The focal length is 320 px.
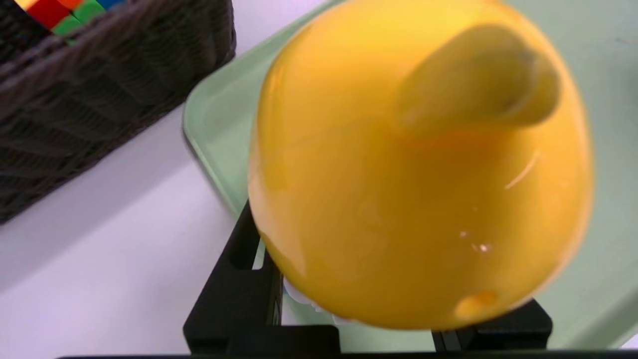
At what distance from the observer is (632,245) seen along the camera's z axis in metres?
0.17

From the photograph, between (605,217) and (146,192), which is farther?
(146,192)

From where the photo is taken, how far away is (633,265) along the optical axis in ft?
0.54

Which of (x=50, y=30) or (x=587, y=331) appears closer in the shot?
(x=587, y=331)

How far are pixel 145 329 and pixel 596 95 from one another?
12.18 inches

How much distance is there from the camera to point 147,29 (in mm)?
160

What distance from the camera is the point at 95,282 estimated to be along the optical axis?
20.3 centimetres

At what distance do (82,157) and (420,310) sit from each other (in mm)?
239

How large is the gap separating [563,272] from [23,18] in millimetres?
417

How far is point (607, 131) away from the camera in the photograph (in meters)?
0.19

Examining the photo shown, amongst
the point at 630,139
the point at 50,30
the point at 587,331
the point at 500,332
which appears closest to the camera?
the point at 500,332

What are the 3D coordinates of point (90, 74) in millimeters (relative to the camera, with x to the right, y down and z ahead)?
(-116, -54, 161)

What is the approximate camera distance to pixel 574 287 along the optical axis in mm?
163

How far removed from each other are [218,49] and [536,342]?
0.23 m

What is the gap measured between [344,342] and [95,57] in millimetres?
189

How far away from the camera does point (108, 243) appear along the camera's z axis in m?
0.21

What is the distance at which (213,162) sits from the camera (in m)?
0.21

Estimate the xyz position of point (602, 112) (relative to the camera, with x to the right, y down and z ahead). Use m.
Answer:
(0.173, -0.042, 0.193)

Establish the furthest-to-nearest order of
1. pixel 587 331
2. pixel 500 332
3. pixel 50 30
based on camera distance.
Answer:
pixel 50 30, pixel 587 331, pixel 500 332

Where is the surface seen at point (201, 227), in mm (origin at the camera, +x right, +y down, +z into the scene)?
(-76, 29, 206)

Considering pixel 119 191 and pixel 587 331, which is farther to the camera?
pixel 119 191

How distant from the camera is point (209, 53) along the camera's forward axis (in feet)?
0.70

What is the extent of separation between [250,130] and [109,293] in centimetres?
13.7
